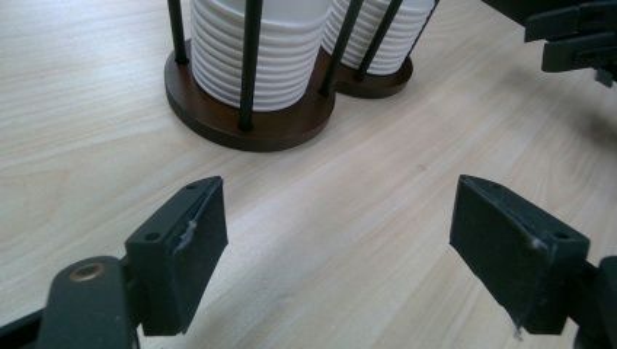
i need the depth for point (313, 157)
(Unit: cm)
19
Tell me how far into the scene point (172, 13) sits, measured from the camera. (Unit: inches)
7
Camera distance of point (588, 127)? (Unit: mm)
321
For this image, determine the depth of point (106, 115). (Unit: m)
0.17
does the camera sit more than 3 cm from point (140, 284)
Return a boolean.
true
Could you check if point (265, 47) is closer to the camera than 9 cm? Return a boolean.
false
